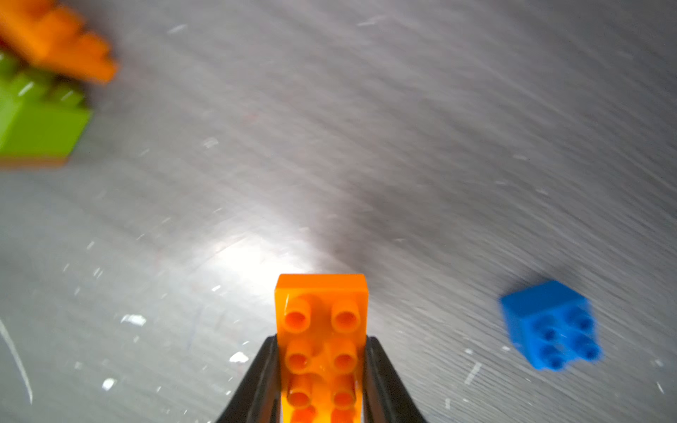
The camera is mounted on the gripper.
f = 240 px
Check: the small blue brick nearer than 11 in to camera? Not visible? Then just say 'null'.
yes

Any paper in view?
no

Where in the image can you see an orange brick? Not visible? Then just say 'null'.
(322, 293)

